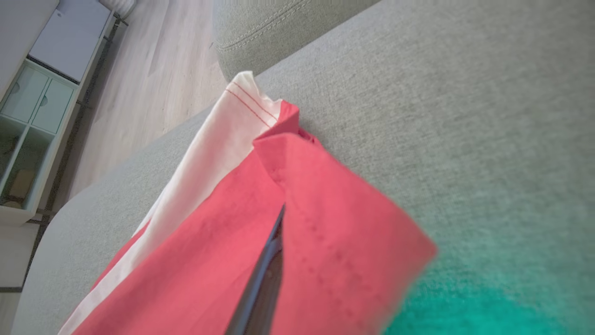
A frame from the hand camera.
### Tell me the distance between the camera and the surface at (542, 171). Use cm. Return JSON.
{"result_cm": 6.4}

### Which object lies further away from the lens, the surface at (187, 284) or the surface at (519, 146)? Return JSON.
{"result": "surface at (187, 284)"}

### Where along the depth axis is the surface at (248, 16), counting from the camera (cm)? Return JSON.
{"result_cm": 26.9}

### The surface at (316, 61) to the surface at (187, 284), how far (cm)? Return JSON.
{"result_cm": 14.4}

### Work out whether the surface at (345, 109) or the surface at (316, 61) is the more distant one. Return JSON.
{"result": "surface at (316, 61)"}

